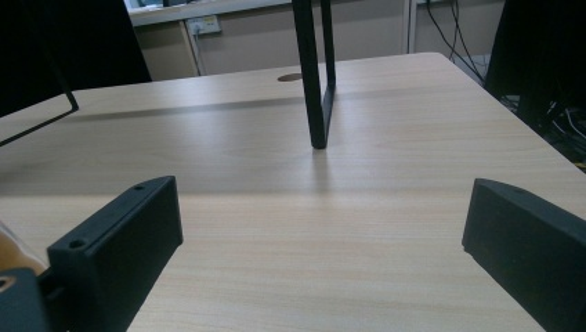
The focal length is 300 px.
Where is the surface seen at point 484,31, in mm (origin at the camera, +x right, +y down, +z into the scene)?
(923, -653, 1427)

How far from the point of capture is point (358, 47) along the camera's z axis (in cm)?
158.3

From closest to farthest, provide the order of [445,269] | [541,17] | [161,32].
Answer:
[445,269] < [541,17] < [161,32]

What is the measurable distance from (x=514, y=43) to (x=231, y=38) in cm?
118.6

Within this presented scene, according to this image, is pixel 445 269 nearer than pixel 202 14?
Yes

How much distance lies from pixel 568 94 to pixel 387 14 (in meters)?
0.82

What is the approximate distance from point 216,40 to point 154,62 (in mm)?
384

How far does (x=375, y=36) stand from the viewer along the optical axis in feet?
5.05

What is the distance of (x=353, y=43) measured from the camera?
1.58 m

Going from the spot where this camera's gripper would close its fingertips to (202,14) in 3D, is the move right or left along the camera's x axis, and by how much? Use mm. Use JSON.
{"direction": "left", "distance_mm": 418}

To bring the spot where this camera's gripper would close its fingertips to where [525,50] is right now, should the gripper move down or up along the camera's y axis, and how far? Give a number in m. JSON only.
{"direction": "up", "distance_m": 0.441}

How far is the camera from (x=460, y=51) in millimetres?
1499

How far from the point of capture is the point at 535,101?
1.08 meters

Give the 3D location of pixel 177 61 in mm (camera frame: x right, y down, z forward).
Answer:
(-594, -551, 1556)

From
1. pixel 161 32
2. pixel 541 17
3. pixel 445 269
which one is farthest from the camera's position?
pixel 161 32

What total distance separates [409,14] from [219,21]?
3.024ft

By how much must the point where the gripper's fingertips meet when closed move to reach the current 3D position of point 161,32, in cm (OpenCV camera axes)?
(-65.4, -67.5, 136.1)

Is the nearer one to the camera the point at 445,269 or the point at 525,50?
the point at 445,269

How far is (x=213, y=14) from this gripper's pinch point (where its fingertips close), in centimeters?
150.1

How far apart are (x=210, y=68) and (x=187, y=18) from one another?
24.8cm

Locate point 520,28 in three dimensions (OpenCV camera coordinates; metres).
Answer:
(0.837, -0.510, 1.092)

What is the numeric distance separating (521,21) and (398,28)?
0.54m

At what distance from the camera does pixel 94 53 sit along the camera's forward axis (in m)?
1.29

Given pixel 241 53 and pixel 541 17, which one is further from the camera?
pixel 241 53

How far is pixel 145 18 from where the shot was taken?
140.7 cm

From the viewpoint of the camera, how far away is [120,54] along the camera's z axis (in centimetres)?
139.2

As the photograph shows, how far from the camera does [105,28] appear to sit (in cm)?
131.5
